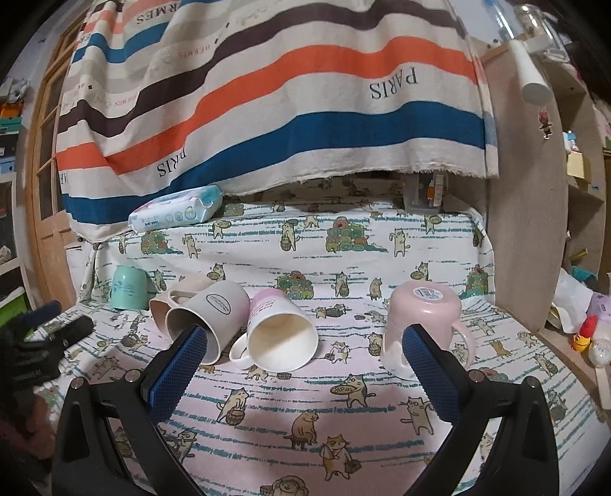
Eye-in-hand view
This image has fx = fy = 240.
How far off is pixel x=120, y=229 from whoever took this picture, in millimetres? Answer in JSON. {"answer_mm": 442}
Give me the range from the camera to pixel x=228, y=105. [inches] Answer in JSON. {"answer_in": 14.9}
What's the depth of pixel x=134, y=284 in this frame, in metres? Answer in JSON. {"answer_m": 0.391}
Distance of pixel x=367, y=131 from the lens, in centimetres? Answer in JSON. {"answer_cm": 37.0}
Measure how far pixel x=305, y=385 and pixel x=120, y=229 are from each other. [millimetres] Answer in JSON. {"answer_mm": 546}
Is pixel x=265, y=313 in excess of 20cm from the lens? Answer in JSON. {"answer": true}
